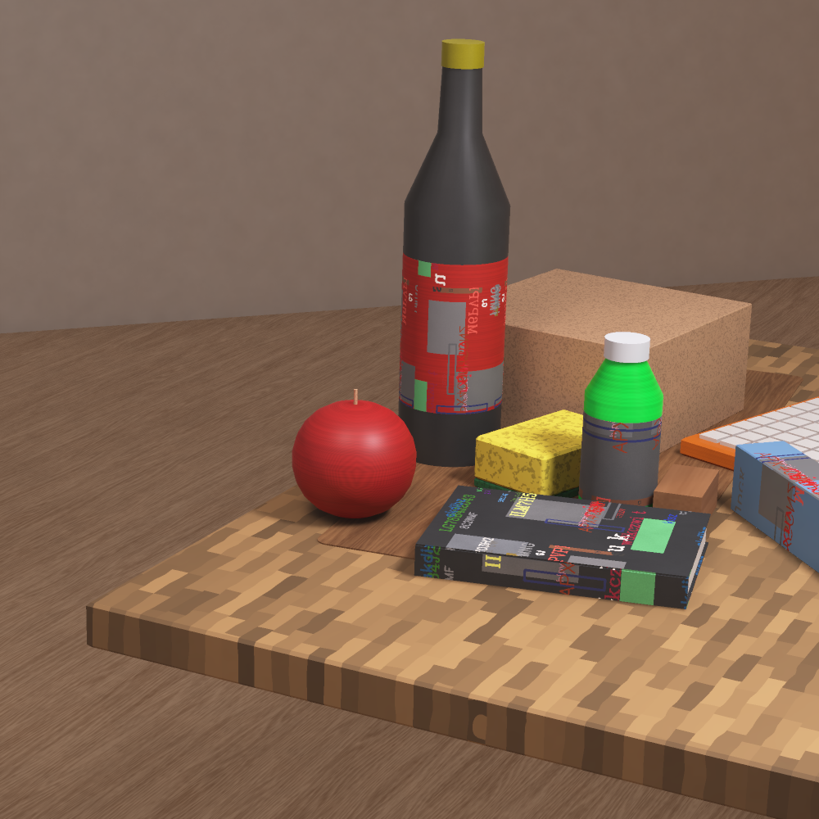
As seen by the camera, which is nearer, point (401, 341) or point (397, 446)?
point (397, 446)

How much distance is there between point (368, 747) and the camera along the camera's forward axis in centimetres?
277.6

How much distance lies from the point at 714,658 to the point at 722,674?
0.073ft

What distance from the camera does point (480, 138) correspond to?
4.705ft

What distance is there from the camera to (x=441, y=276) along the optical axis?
1.436 meters

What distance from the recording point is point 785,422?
5.080 feet

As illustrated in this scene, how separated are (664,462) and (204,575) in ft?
1.306

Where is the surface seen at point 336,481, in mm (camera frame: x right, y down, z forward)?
(-48, 47, 1330)

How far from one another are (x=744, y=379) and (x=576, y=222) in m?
3.622

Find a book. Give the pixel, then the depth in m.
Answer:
[565, 546], 1.271 m

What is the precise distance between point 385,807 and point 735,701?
155.5cm

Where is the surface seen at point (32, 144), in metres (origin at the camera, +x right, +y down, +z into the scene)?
(-0.858, -0.603, 4.636)

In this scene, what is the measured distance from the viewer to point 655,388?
134.9 cm

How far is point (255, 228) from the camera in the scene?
4894 millimetres

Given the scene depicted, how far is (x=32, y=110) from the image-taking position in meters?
4.614

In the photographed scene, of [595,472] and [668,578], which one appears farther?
[595,472]

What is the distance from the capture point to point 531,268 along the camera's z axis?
5.203 metres

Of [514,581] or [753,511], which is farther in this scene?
[753,511]

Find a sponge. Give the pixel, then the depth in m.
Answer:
(532,456), 1.393 m
